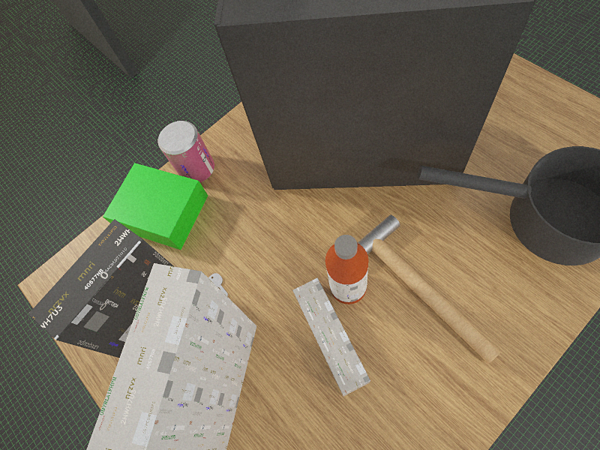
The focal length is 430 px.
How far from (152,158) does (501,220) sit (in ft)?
4.444

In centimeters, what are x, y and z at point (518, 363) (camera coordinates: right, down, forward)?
(33.0, 20.9, 64.7)

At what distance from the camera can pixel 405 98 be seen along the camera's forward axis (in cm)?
58.5

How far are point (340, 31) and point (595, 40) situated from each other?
1.703m

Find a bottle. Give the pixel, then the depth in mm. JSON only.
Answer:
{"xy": [347, 270], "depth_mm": 586}

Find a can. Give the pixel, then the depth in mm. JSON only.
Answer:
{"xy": [186, 151], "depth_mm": 758}

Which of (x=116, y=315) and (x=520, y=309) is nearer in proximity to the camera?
(x=116, y=315)

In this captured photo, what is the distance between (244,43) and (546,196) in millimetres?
577

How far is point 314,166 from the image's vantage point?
0.745 m

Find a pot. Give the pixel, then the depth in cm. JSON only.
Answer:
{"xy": [554, 198], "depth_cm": 74.7}

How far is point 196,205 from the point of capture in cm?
80.3

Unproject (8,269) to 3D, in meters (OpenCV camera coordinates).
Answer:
(-1.060, 0.162, 1.560)

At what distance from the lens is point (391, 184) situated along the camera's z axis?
31.29 inches

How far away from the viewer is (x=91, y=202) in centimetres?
164.0

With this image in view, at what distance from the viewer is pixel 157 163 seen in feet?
5.520

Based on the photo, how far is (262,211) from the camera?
31.88 inches

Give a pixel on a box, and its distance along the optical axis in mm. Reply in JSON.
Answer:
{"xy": [100, 292], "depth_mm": 567}

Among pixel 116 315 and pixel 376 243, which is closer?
pixel 116 315

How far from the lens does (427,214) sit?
0.767 metres

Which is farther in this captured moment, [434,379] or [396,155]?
[396,155]

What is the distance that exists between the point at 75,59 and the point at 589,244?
2.156 meters
